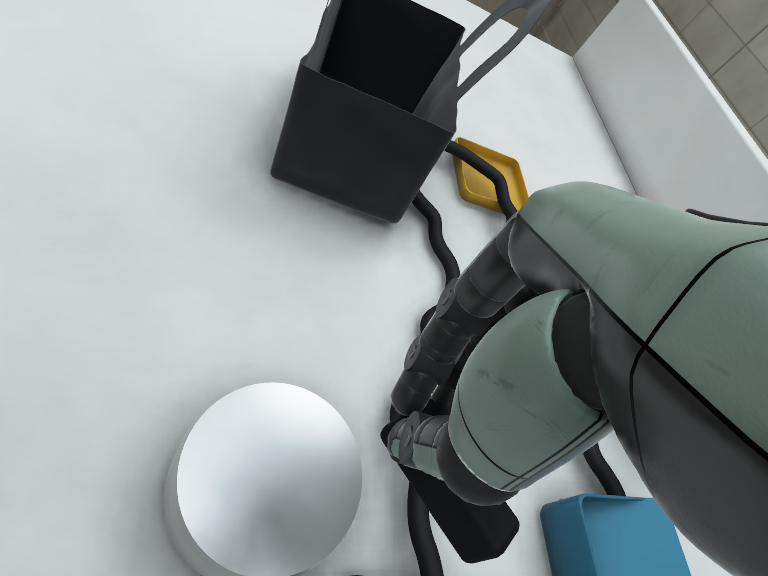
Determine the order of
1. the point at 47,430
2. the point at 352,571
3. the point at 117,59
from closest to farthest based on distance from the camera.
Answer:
the point at 47,430 < the point at 352,571 < the point at 117,59

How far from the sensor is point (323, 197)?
1.646 feet

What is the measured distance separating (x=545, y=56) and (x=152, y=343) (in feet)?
3.380

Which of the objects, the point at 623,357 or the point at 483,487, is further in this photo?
the point at 483,487

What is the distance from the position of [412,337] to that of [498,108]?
0.521m

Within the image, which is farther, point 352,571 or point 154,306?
point 154,306

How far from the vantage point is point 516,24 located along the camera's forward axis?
2041mm

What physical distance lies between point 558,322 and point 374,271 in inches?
15.74

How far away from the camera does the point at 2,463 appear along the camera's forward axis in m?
0.276

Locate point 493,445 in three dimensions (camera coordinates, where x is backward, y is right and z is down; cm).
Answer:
(-9.9, 2.3, 3.2)

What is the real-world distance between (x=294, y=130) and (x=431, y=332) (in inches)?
12.92

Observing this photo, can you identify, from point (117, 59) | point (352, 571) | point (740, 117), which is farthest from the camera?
point (740, 117)

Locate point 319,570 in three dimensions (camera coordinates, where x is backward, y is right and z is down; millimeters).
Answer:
(-320, -43, 188)

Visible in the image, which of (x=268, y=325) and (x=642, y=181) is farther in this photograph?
(x=642, y=181)

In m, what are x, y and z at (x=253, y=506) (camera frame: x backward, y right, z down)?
(-0.279, -0.076, 0.127)

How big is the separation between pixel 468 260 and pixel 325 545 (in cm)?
35.7

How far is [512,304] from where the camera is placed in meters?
0.172

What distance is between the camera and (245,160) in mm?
487

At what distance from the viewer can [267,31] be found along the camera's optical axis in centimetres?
62.6

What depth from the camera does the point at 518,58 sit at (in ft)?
3.189

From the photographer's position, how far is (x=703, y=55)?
131.6cm

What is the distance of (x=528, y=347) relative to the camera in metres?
0.088

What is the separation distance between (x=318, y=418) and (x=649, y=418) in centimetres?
28.3
